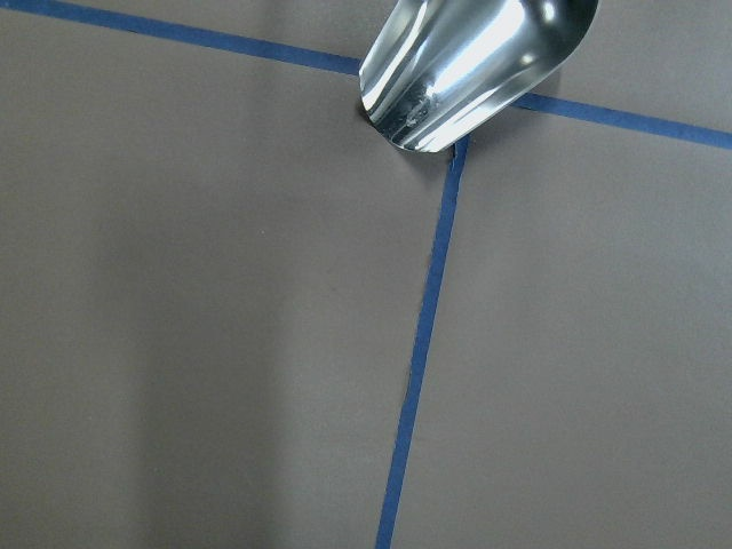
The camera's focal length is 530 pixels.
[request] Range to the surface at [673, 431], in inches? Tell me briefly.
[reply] From the lens, the surface at [673, 431] is about 14.0in away.
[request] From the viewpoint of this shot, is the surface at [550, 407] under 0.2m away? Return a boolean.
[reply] False
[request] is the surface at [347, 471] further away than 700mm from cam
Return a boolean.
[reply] False
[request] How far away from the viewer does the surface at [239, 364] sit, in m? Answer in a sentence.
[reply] Along the camera's viewing axis, the surface at [239, 364] is 0.344m out.
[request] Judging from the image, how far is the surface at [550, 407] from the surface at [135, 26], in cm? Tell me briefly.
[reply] The surface at [550, 407] and the surface at [135, 26] are 35.9cm apart.
